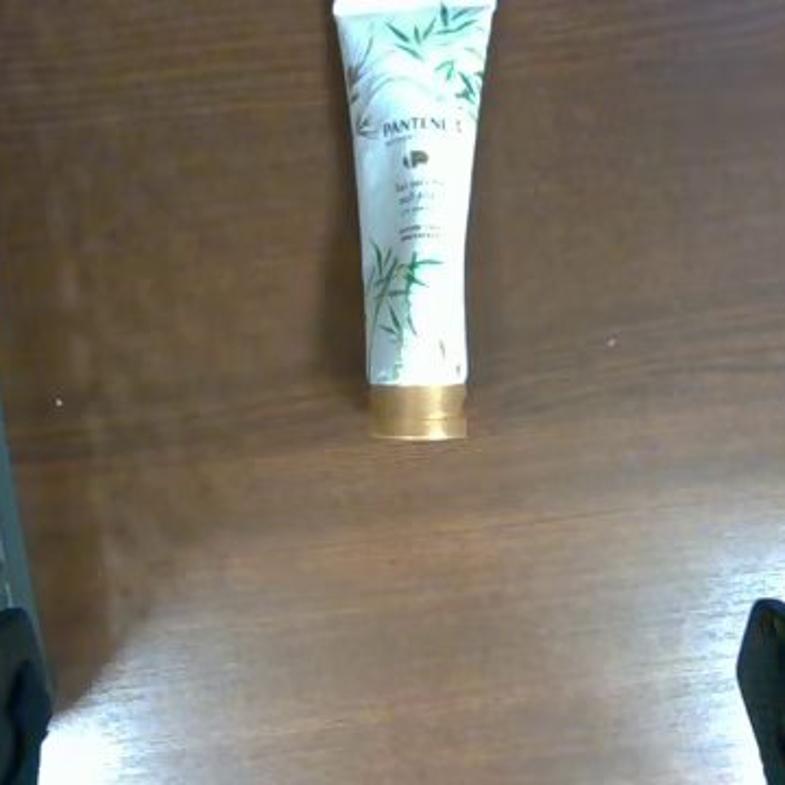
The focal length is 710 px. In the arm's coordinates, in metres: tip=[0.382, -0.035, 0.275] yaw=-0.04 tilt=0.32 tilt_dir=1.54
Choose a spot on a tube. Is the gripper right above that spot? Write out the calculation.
Tube: at (411, 40)
Going straight down, the gripper lands at: (397, 397)
Gap right in the picture ≈ 0.005 m
Gap up in the picture ≈ 0.166 m
Picture right, in the arm's axes = (cos(yaw), sin(yaw)) = (cos(-0.04), sin(-0.04)) = (0.999, -0.040)
Picture up, in the arm's axes = (-sin(yaw), cos(yaw)) = (0.040, 0.999)
Move = gap right × picture right + gap up × picture up = 0.005 × (0.999, -0.040) + 0.166 × (0.040, 0.999) = (0.012, 0.166) m
Target = tip + move = (0.382, -0.035) + (0.012, 0.166) = (0.394, 0.131) m
Distance to move = √(0.012² + 0.166²) = 0.166 m
Lined up (within 0.02 m)? 0.166 ≥ 0.02, so no
